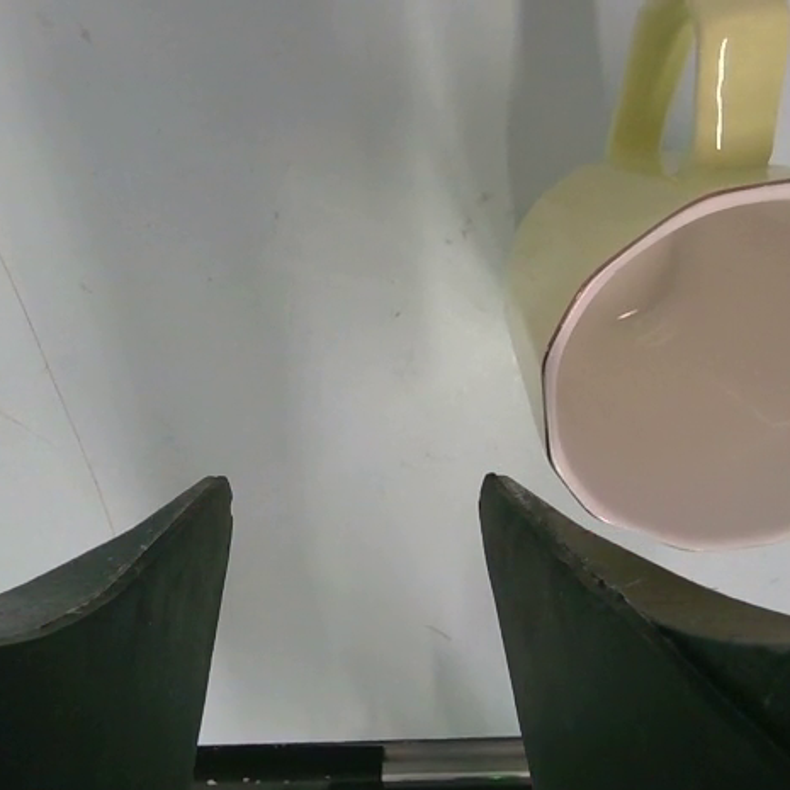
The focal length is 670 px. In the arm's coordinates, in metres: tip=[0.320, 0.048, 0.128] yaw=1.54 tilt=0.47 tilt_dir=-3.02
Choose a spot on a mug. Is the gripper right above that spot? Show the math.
Mug: at (700, 301)
Where the gripper would land: (379, 334)
Error right in the image ≈ 0.103 m
Error up in the image ≈ 0.022 m
Image right, in the arm's axes = (cos(yaw), sin(yaw)) = (cos(1.54), sin(1.54)) = (0.031, 1.000)
Image up, in the arm's axes = (-sin(yaw), cos(yaw)) = (-1.000, 0.031)
Move = error right × image right + error up × image up = 0.103 × (0.031, 1.000) + 0.022 × (-1.000, 0.031) = (-0.019, 0.104) m
Goal = tip + move = (0.320, 0.048) + (-0.019, 0.104) = (0.301, 0.152) m
Distance to move = √((-0.019)² + 0.104²) = 0.106 m
Lined up (within 0.02 m)? 0.106 ≥ 0.02, so no
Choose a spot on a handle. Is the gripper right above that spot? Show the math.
Handle: at (743, 34)
Where the gripper would land: (379, 334)
Error right in the image ≈ 0.069 m
Error up in the image ≈ 0.090 m
Image right, in the arm's axes = (cos(yaw), sin(yaw)) = (cos(1.54), sin(1.54)) = (0.031, 1.000)
Image up, in the arm's axes = (-sin(yaw), cos(yaw)) = (-1.000, 0.031)
Move = error right × image right + error up × image up = 0.069 × (0.031, 1.000) + 0.090 × (-1.000, 0.031) = (-0.088, 0.072) m
Goal = tip + move = (0.320, 0.048) + (-0.088, 0.072) = (0.232, 0.120) m
Distance to move = √((-0.088)² + 0.072²) = 0.114 m
Lined up (within 0.02 m)? 0.114 ≥ 0.02, so no
